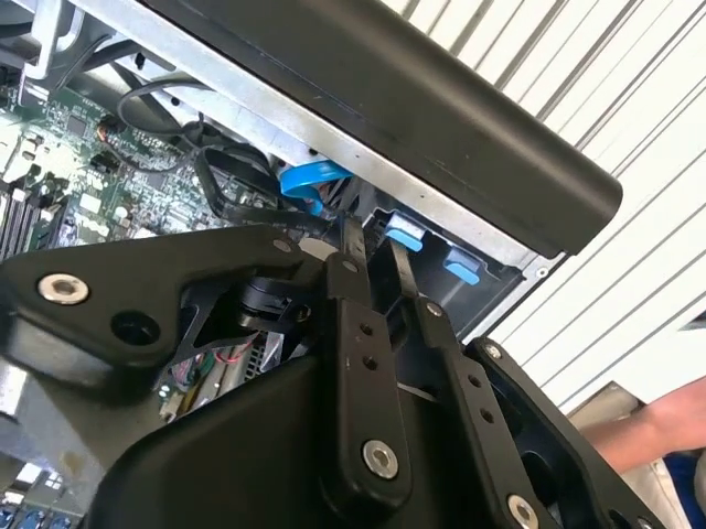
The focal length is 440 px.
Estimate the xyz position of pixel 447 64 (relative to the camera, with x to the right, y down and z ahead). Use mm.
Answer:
(32, -65, 143)

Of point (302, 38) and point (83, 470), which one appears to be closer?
point (83, 470)

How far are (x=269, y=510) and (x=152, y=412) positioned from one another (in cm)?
2.5

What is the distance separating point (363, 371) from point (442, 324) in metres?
0.05

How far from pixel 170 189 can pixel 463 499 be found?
30.6cm

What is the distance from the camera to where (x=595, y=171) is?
0.530 ft

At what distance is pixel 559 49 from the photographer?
0.921 feet

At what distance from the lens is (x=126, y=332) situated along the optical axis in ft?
0.23

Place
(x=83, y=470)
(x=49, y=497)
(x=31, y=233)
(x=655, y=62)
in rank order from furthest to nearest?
(x=49, y=497) > (x=31, y=233) > (x=655, y=62) > (x=83, y=470)

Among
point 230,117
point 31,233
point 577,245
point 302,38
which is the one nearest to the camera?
point 302,38

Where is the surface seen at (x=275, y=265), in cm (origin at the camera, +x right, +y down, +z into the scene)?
(-1.9, 0.1, 10.8)

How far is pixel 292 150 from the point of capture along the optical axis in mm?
219

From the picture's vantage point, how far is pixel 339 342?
8.7cm

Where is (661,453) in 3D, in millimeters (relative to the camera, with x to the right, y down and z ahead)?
(434, 268, 606)

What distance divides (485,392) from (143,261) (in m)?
0.08

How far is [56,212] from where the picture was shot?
1.056 ft

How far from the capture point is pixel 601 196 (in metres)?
0.16

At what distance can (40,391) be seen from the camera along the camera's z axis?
6.4 centimetres

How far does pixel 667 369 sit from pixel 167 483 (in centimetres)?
70.2

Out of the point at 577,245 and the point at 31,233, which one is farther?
the point at 31,233

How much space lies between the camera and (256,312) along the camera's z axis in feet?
0.36

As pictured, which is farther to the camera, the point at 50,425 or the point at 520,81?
the point at 520,81

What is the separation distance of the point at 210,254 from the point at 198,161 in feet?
0.74
